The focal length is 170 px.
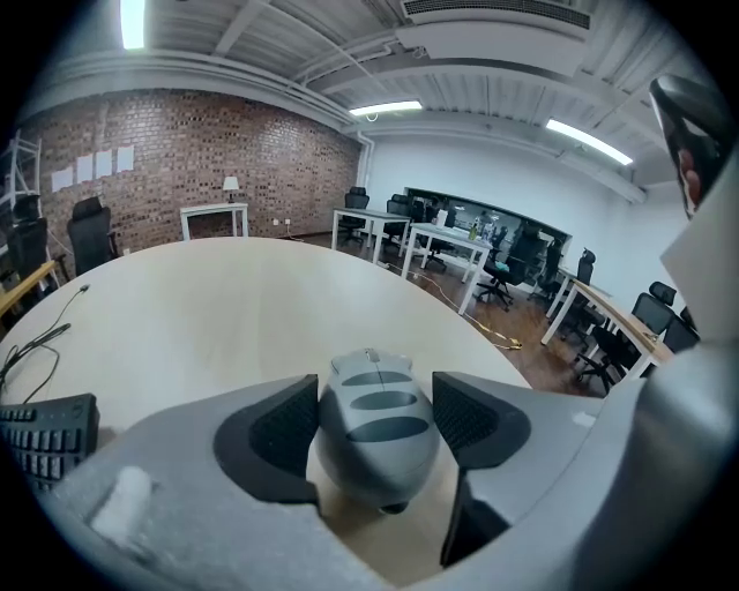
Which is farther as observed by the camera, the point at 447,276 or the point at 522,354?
the point at 447,276

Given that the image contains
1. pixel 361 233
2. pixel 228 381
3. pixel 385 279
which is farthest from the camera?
pixel 361 233

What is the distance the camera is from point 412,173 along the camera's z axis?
131.05 inches

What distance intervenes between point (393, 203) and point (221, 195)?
3.122 m

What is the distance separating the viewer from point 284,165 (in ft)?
7.974

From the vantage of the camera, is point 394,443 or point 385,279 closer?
point 394,443

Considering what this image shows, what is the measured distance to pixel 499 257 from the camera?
3032mm

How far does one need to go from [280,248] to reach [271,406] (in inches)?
17.68

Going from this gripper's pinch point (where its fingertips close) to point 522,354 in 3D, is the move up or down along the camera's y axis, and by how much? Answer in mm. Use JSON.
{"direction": "down", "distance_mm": 540}

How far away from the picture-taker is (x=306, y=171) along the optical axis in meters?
2.834

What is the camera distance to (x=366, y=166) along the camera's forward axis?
363.5 cm

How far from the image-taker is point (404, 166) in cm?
334.7

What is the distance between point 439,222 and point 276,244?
64.55 inches

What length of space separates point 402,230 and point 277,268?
330.4 cm

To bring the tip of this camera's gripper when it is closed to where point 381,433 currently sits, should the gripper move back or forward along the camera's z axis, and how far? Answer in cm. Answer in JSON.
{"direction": "back", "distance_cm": 5.2}

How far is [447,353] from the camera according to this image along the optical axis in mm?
180

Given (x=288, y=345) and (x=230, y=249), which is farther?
(x=230, y=249)

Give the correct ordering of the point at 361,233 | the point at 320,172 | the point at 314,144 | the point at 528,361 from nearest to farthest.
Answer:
the point at 528,361 < the point at 314,144 < the point at 320,172 < the point at 361,233

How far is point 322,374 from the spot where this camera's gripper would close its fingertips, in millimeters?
61

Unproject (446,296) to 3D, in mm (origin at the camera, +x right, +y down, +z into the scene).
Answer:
(944, 64, 2111)

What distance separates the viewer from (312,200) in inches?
128.28

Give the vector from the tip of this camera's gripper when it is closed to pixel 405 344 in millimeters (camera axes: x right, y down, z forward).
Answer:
(30, 7, 78)

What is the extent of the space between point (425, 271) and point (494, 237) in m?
1.764

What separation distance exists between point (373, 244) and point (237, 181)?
2.763m

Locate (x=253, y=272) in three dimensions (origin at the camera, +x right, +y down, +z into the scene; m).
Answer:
(-0.215, -0.033, 0.279)

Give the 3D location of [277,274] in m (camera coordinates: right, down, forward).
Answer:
(-0.170, -0.030, 0.289)

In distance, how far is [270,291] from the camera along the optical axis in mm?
237
